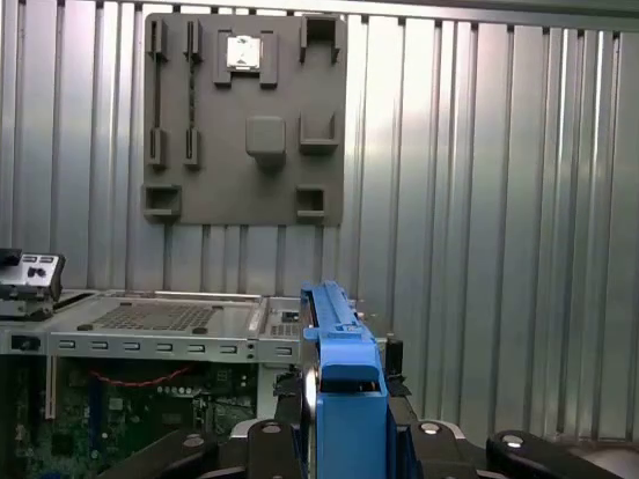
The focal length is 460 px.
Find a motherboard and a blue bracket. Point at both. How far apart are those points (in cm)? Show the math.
Motherboard: pixel (116, 405), depth: about 46.7 cm
Blue bracket: pixel (352, 396), depth: about 13.3 cm
Offset in the image plane: about 25.1 cm
Depth offset = 46.7 - 13.3 = 33.4 cm
Straight-line distance = sqrt(offset in the image plane^2 + depth offset^2) = sqrt(25.1^2 + 33.4^2) = 41.8 cm
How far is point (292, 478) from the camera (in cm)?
8.9
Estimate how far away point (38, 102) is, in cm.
47.4
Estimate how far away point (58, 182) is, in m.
0.477
